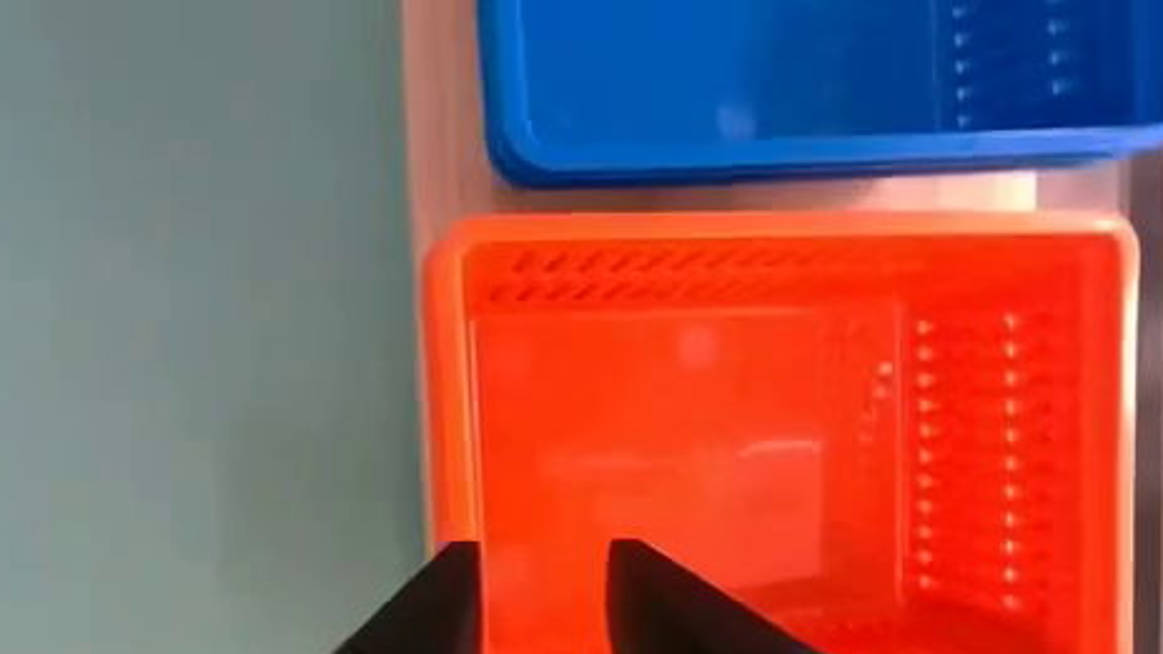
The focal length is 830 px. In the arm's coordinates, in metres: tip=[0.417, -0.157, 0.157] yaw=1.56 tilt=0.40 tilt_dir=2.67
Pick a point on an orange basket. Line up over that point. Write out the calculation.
Orange basket: at (800, 397)
Spot straight below the gripper: (431, 499)
Gap right in the image ≈ 0.101 m
Gap up in the image ≈ 0.030 m
Image right, in the arm's axes = (cos(yaw), sin(yaw)) = (cos(1.56), sin(1.56)) = (0.011, 1.000)
Image up, in the arm's axes = (-sin(yaw), cos(yaw)) = (-1.000, 0.011)
Move = gap right × image right + gap up × image up = 0.101 × (0.011, 1.000) + 0.030 × (-1.000, 0.011) = (-0.029, 0.101) m
Goal = tip + move = (0.417, -0.157) + (-0.029, 0.101) = (0.388, -0.056) m
Length of the move = √((-0.029)² + 0.101²) = 0.105 m
Lined up to begin with (within 0.02 m)? 0.105 ≥ 0.02, so no
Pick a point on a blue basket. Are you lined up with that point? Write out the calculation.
Blue basket: at (650, 91)
Spot straight below the gripper: (431, 499)
Gap right in the image ≈ 0.056 m
Gap up in the image ≈ 0.114 m
Image right, in the arm's axes = (cos(yaw), sin(yaw)) = (cos(1.56), sin(1.56)) = (0.011, 1.000)
Image up, in the arm's axes = (-sin(yaw), cos(yaw)) = (-1.000, 0.011)
Move = gap right × image right + gap up × image up = 0.056 × (0.011, 1.000) + 0.114 × (-1.000, 0.011) = (-0.113, 0.057) m
Goal = tip + move = (0.417, -0.157) + (-0.113, 0.057) = (0.304, -0.100) m
Length of the move = √((-0.113)² + 0.057²) = 0.127 m
Lined up (within 0.02 m)? 0.127 ≥ 0.02, so no
